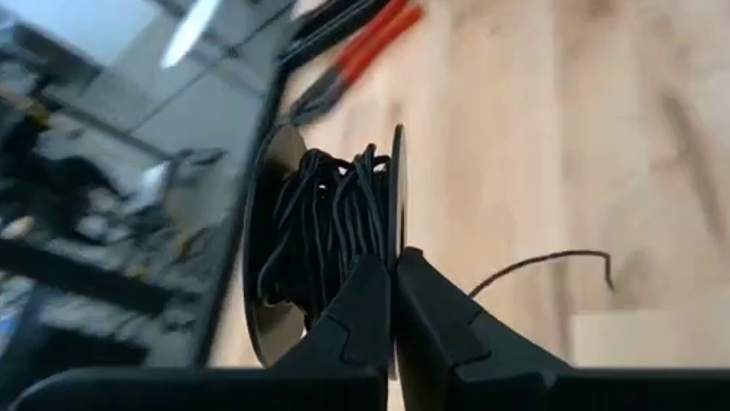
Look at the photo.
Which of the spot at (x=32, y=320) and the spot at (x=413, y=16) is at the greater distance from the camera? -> spot at (x=32, y=320)
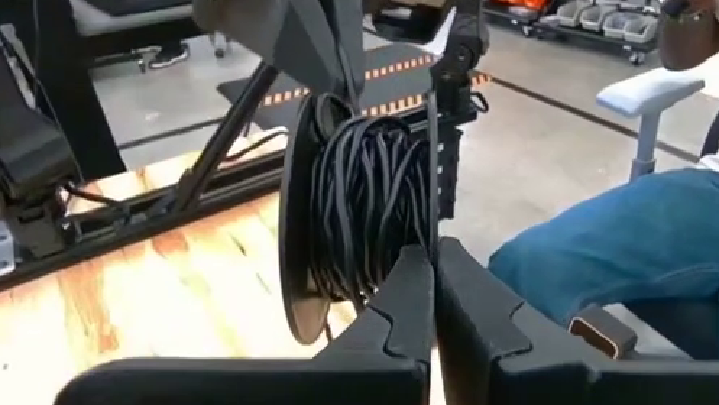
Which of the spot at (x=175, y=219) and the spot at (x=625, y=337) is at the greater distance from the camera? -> spot at (x=175, y=219)
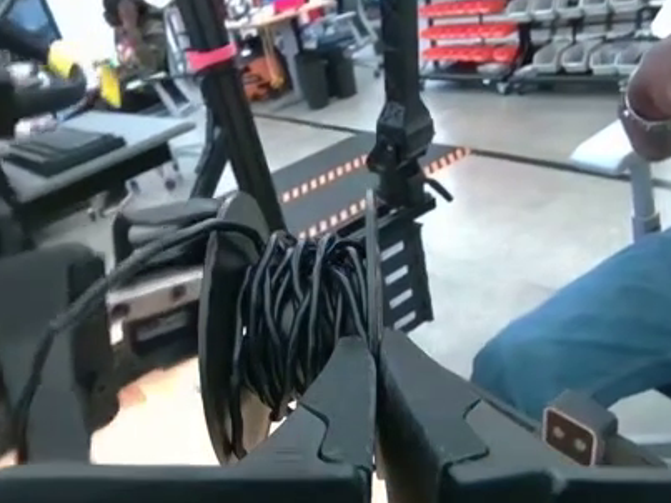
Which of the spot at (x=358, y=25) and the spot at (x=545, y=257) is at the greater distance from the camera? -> spot at (x=358, y=25)
